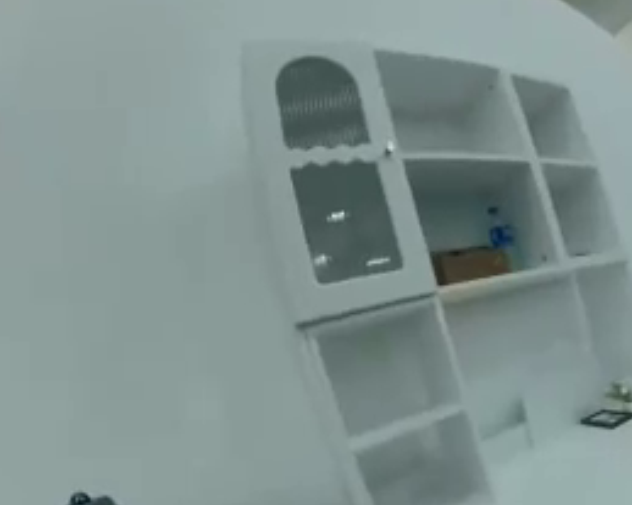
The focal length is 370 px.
distance from point (523, 215) to point (362, 96) (mm): 560
distance from point (586, 408) to point (374, 337) (mm): 792
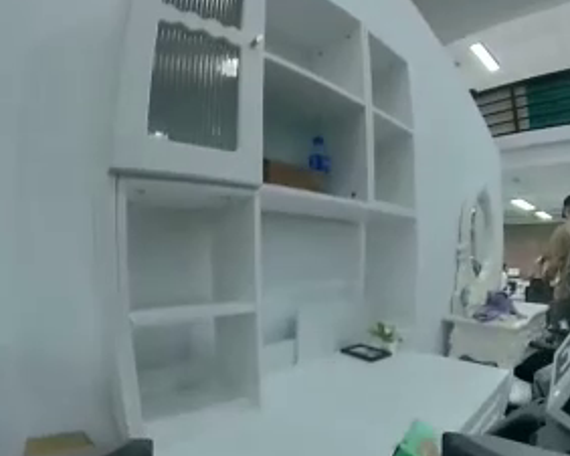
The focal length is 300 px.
distance from point (324, 259) to point (326, 130) (mm): 481
distance from point (546, 202) to point (336, 243) (mm): 4211
